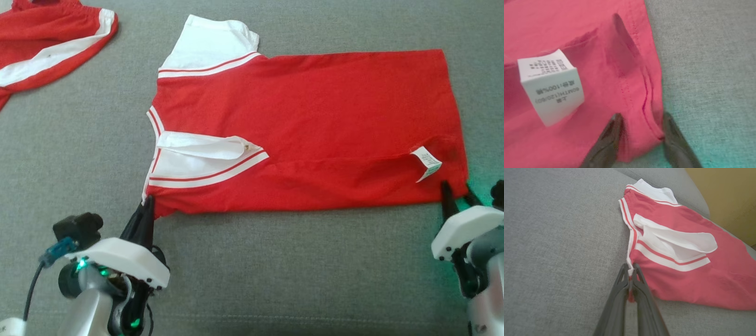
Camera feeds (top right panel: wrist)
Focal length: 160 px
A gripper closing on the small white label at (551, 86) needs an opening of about 0.029m.
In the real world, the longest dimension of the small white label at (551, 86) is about 0.041m.
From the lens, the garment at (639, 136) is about 0.095m away.
